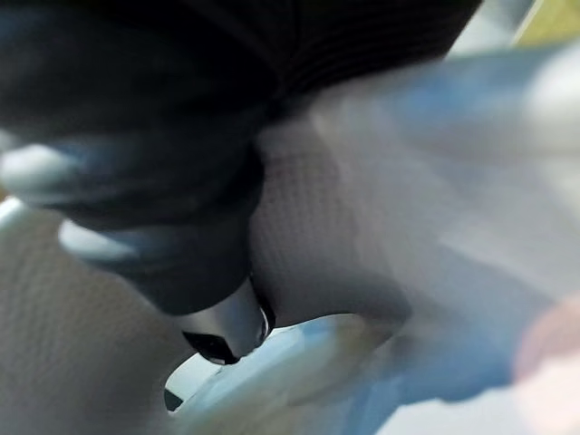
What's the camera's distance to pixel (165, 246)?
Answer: 4.9 centimeters
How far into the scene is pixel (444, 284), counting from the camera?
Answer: 7.0 centimeters
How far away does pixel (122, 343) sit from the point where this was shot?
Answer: 7.0 centimeters
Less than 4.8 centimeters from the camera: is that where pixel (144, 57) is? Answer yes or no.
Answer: yes
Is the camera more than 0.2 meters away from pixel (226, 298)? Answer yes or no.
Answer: no
